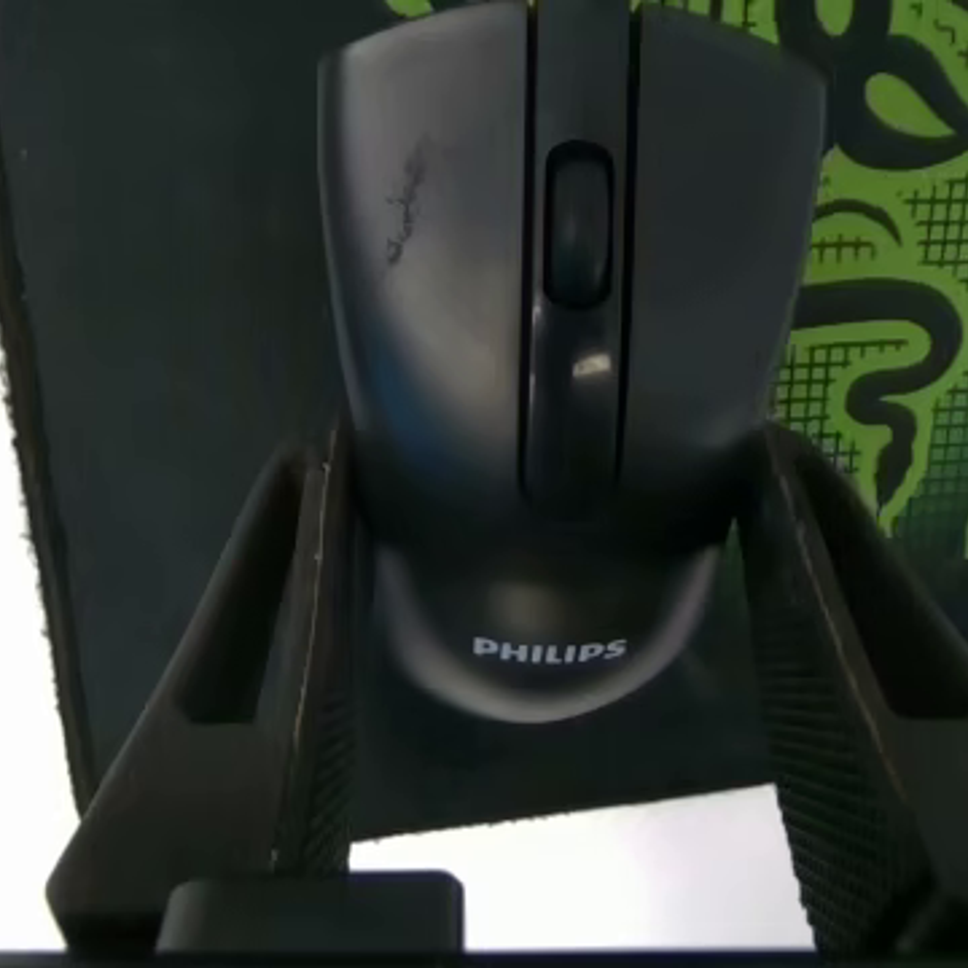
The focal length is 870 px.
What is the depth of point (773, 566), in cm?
10.2
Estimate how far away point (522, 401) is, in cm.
9.9
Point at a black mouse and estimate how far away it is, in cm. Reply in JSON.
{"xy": [571, 149], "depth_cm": 9.2}
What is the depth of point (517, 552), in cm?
10.6
